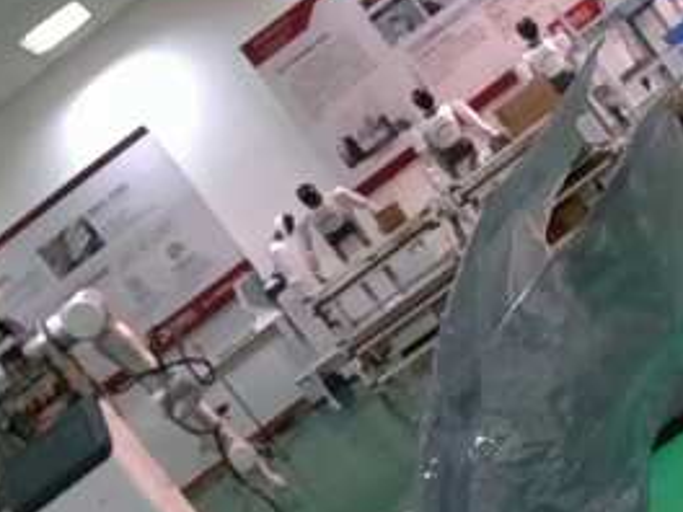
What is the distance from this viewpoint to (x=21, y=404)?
2.509 meters

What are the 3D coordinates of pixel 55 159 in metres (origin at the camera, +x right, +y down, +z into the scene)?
(-2.667, -0.894, 9.586)

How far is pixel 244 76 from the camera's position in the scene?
31.400ft

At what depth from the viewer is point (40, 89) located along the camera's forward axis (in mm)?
9591

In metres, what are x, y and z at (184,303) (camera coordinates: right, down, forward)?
(-1.468, 0.459, 9.563)

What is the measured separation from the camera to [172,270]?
31.405 feet

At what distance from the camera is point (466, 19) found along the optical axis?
9303 millimetres

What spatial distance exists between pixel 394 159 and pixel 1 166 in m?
3.674

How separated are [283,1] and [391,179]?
6.289 feet

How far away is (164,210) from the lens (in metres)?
9.571

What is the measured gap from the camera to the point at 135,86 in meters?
9.582

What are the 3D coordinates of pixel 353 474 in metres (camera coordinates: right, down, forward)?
(0.069, 1.296, 5.941)

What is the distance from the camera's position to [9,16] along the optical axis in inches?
319.62

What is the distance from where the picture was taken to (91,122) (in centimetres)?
958.5
